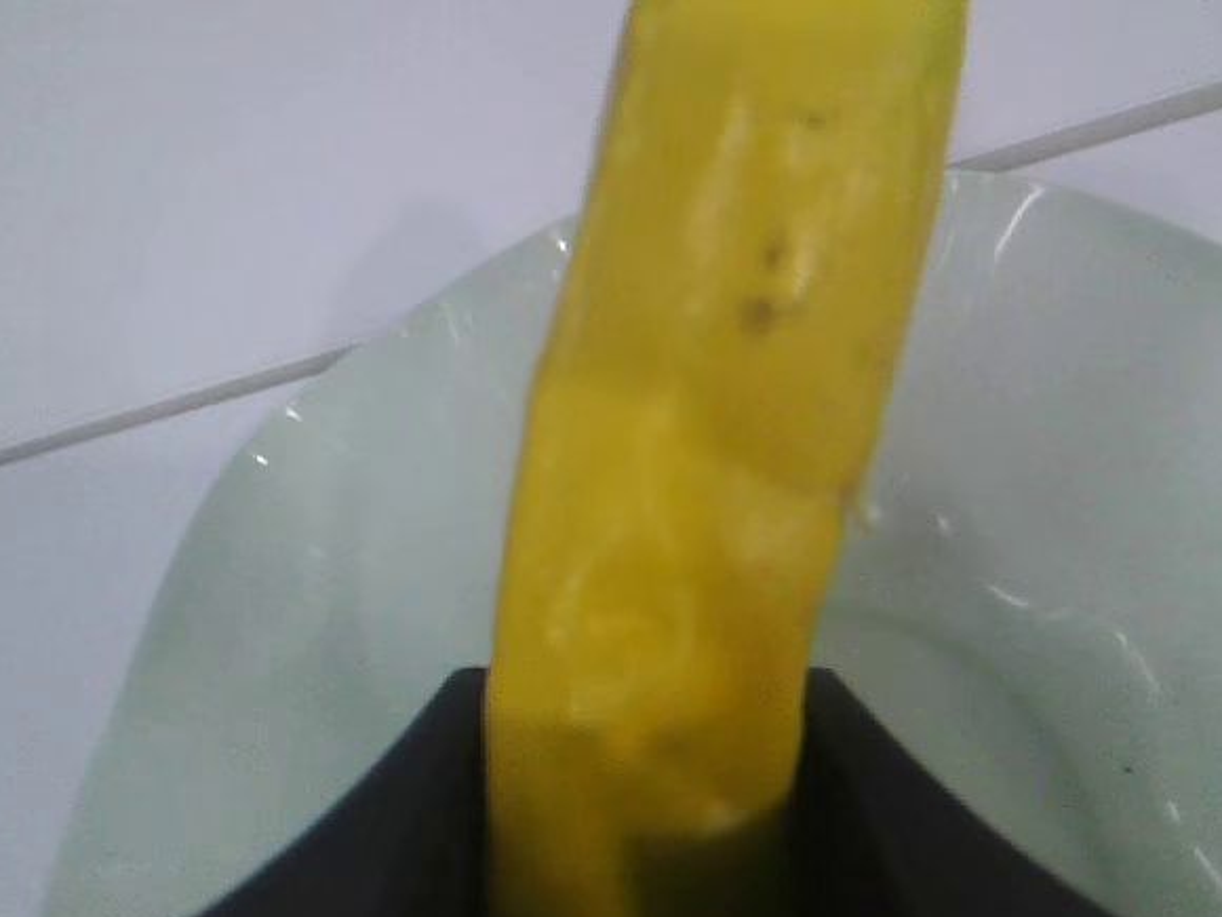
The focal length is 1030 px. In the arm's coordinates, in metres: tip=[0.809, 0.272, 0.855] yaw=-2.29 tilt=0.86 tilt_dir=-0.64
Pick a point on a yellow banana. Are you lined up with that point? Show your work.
Yellow banana: at (719, 363)
Going straight down, the gripper lands at: (644, 745)
Error right in the picture ≈ 0.010 m
Error up in the picture ≈ 0.025 m
Picture right, in the arm's axes = (cos(yaw), sin(yaw)) = (cos(-2.29), sin(-2.29)) = (-0.659, -0.752)
Picture up, in the arm's axes = (-sin(yaw), cos(yaw)) = (0.752, -0.659)
Move = error right · picture right + error up · picture up = 0.010 · (-0.659, -0.752) + 0.025 · (0.752, -0.659) = (0.012, -0.024) m
Target = tip + move = (0.809, 0.272) + (0.012, -0.024) = (0.821, 0.248) m
Distance to move = √(0.012² + (-0.024)²) = 0.027 m
Lined up (within 0.02 m)? 0.027 ≥ 0.02, so no
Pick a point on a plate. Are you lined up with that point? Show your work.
Plate: at (1060, 610)
Going straight down, the gripper lands at: (644, 745)
Error right in the picture ≈ 0.071 m
Error up in the picture ≈ 0.039 m
Picture right, in the arm's axes = (cos(yaw), sin(yaw)) = (cos(-2.29), sin(-2.29)) = (-0.659, -0.752)
Picture up, in the arm's axes = (-sin(yaw), cos(yaw)) = (0.752, -0.659)
Move = error right · picture right + error up · picture up = 0.071 · (-0.659, -0.752) + 0.039 · (0.752, -0.659) = (-0.017, -0.079) m
Target = tip + move = (0.809, 0.272) + (-0.017, -0.079) = (0.792, 0.193) m
Distance to move = √((-0.017)² + (-0.079)²) = 0.081 m
Lined up (within 0.02 m)? 0.081 ≥ 0.02, so no
